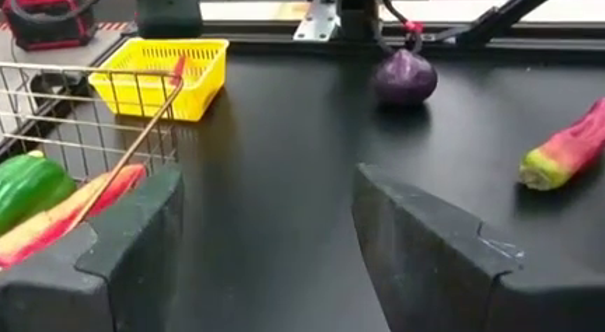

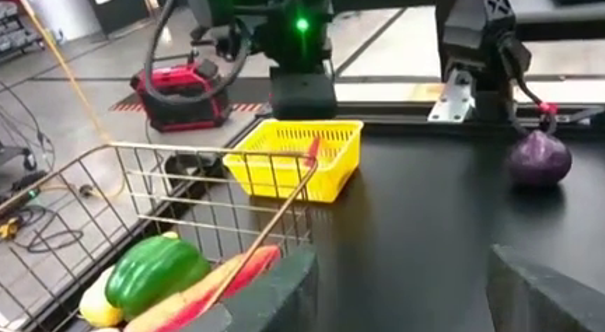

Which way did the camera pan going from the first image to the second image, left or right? Left
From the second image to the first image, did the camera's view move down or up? Down
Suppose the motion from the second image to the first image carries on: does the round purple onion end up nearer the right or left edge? Left
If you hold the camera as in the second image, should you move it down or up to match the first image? Down
